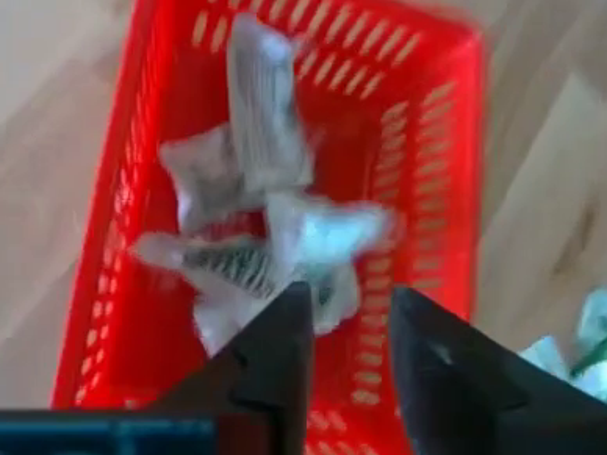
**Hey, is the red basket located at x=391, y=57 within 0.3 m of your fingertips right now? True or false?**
true

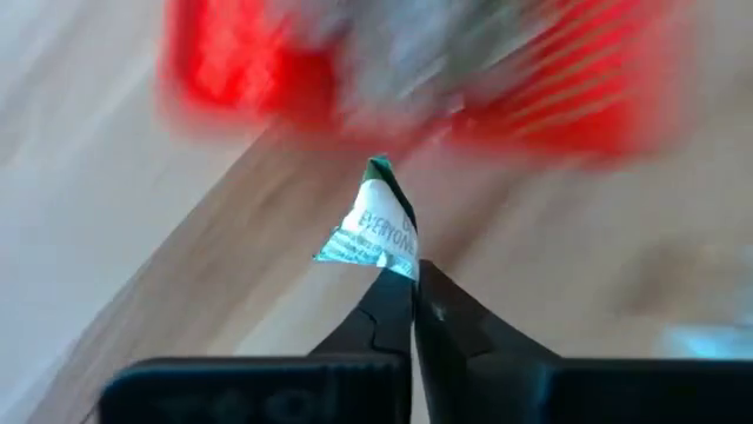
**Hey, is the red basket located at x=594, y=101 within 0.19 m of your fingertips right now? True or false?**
true

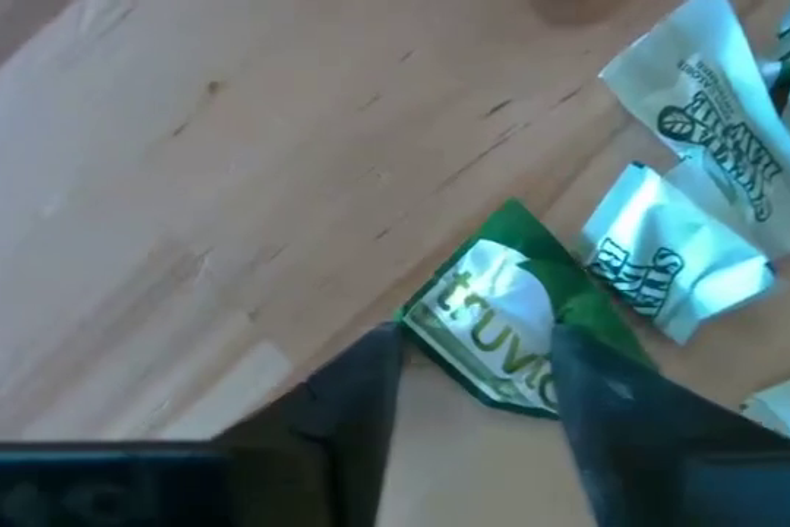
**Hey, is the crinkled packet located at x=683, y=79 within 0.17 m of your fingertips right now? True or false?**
true

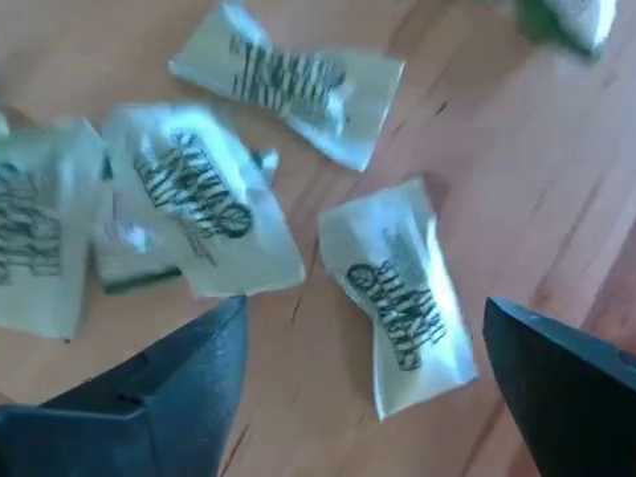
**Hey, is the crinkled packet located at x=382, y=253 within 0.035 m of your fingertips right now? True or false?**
true

